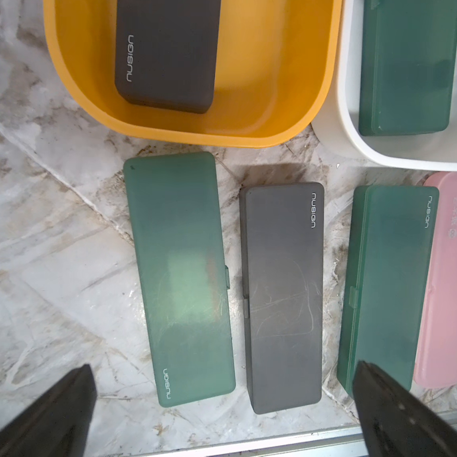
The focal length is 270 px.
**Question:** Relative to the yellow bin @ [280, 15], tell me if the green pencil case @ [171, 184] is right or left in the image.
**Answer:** left

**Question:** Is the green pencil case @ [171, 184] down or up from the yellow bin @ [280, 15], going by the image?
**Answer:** down

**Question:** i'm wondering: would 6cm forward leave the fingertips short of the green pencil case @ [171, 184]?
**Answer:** yes

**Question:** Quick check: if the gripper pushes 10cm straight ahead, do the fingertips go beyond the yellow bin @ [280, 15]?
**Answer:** no

